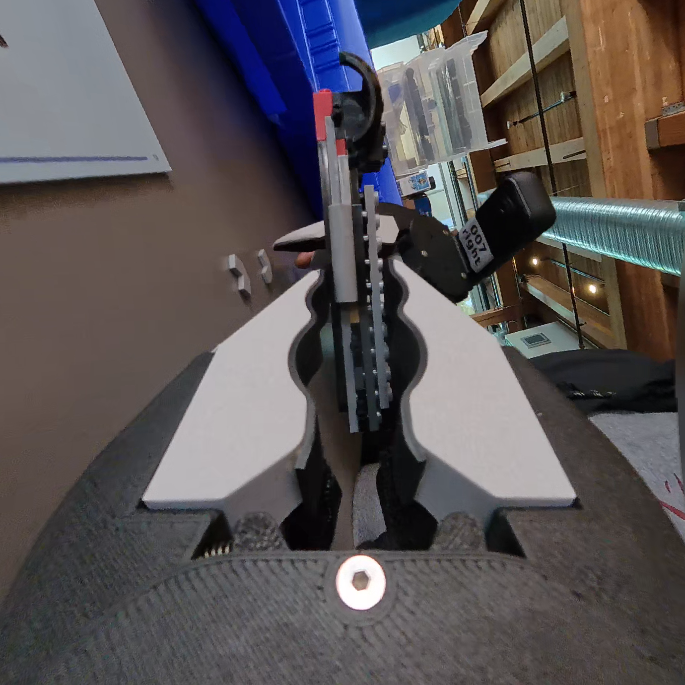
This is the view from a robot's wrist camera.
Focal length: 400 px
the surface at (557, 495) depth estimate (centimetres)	6.5
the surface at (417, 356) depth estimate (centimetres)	9.6
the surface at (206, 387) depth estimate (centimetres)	8.7
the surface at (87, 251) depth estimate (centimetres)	11.2
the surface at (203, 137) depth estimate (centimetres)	20.6
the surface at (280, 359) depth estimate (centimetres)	9.3
